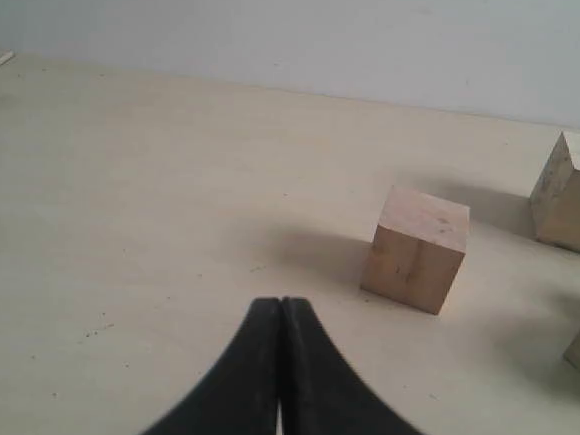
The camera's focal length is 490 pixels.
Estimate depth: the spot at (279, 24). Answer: 620 millimetres
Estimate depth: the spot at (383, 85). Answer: 655 millimetres
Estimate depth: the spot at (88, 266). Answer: 364 millimetres
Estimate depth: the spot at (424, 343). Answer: 337 millimetres
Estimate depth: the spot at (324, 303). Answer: 357 millimetres
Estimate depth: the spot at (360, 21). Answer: 610 millimetres
